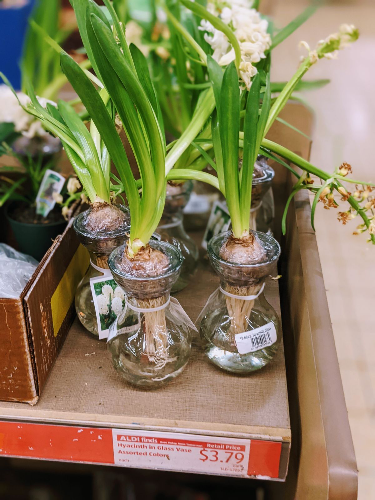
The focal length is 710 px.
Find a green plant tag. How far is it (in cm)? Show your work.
Location: (106, 301)
Edge pixels: (105, 269), (106, 337)
Size in the image = sqrt((106 - 105)^2 + (337 - 269)^2) = 68 px
Physical size ≈ 7.3 cm
Distance = focal length * physical size / size in the image = 710 * 7.3 / 68 = 76.2 cm
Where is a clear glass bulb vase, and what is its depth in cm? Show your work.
Location: (150, 321)
Edge pixels: (150, 241), (150, 386)
Size in the image = 386 - 241 = 145 px
Physical size ≈ 14.4 cm
Distance = focal length * physical size / size in the image = 710 * 14.4 / 145 = 70.5 cm
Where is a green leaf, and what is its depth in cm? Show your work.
Location: (129, 125)
Edge pixels: (88, 23), (153, 210)
Size in the image = sqrt((153 - 88)^2 + (210 - 23)^2) = 198 px
Physical size ≈ 17.8 cm
Distance = focal length * physical size / size in the image = 710 * 17.8 / 198 = 63.8 cm
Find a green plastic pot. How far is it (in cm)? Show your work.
Location: (35, 235)
Edge pixels: (13, 234), (61, 233)
Size in the image = sqrt((61 - 13)^2 + (234 - 233)^2) = 48 px
Physical size ≈ 6.4 cm
Distance = focal length * physical size / size in the image = 710 * 6.4 / 48 = 94.7 cm
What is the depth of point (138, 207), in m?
0.672
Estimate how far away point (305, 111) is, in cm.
97.5
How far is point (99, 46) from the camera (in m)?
0.588
